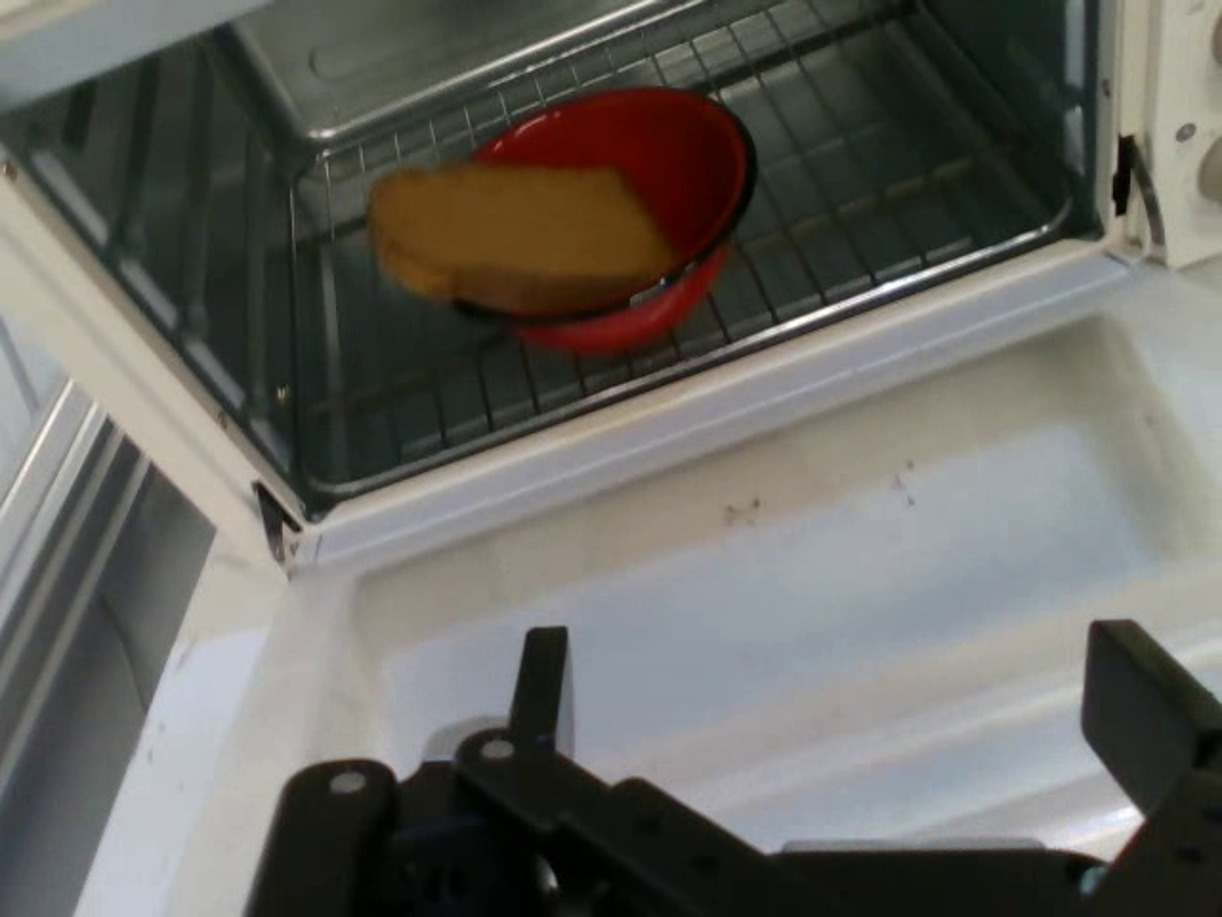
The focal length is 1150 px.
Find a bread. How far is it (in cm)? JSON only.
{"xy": [520, 239], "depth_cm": 50.7}
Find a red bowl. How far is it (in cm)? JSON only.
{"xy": [684, 153], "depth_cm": 55.1}
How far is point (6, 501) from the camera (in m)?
0.722
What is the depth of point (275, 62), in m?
0.712
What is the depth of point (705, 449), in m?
0.493
